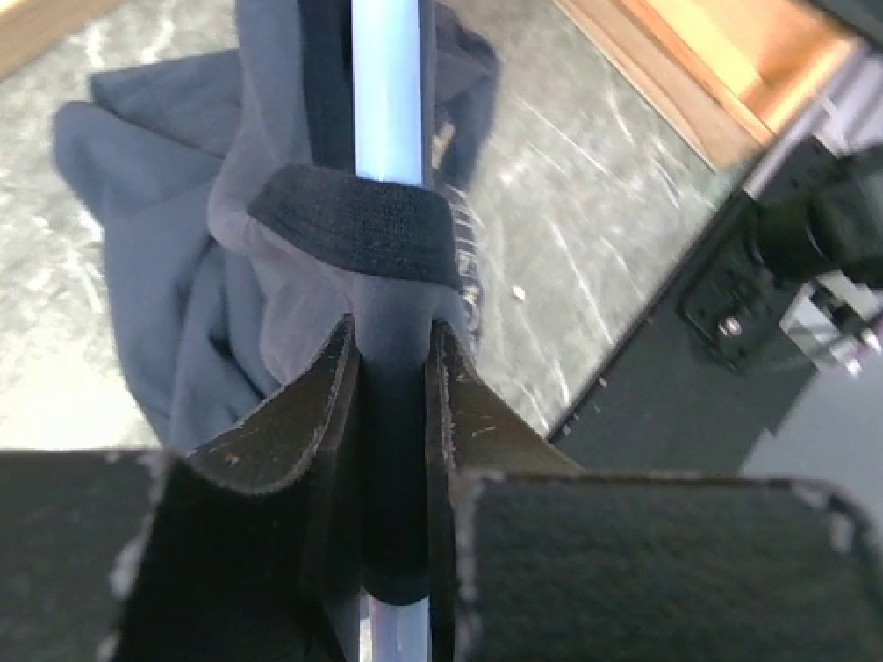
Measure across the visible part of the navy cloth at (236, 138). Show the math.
Actual size: about 27.0 cm
Opposite edges: (72, 186), (495, 64)
Size in pixels = sqrt((495 - 72)^2 + (186 - 64)^2) = 440 px
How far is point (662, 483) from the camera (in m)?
0.033
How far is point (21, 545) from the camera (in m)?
0.031
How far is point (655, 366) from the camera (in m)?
0.466
